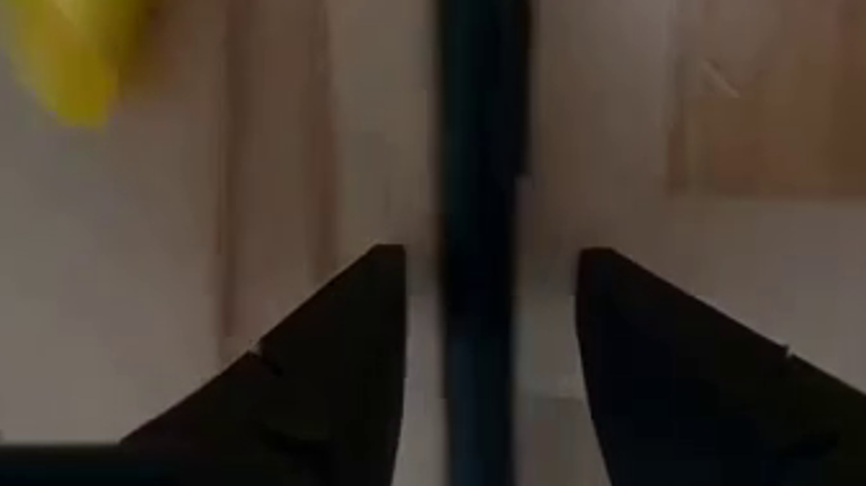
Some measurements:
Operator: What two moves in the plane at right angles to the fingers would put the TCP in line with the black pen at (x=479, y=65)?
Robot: 0.2 inches left, 1.2 inches up
